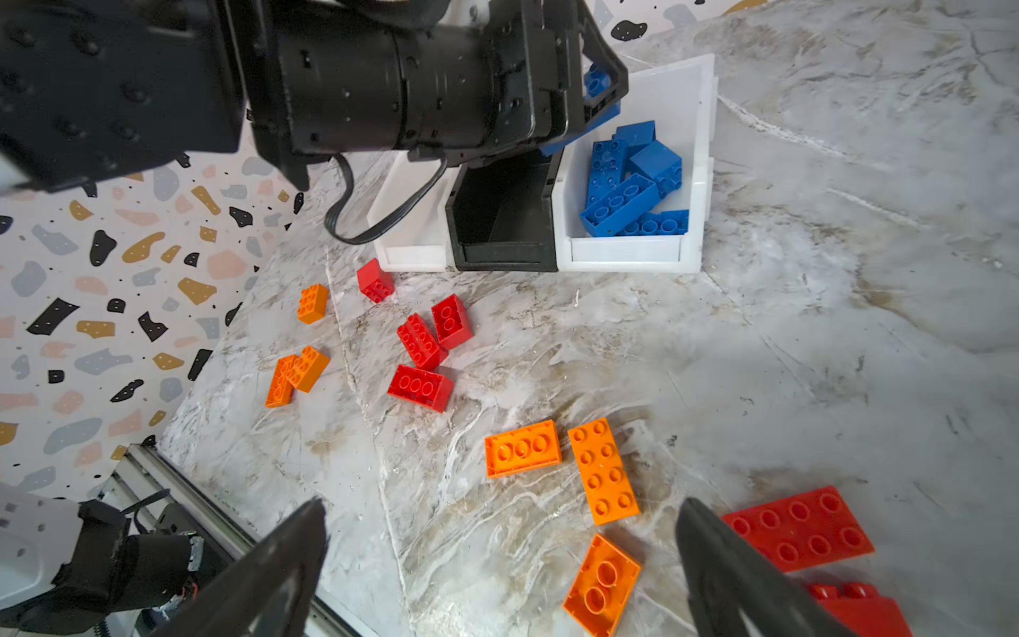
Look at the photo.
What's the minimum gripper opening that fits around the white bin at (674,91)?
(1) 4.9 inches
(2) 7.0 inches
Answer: 1
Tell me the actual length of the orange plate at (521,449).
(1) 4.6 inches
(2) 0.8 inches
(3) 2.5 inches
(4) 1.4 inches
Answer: 3
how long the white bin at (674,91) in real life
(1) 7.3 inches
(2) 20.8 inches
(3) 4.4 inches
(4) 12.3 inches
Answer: 1
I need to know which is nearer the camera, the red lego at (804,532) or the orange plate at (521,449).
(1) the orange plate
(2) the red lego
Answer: 2
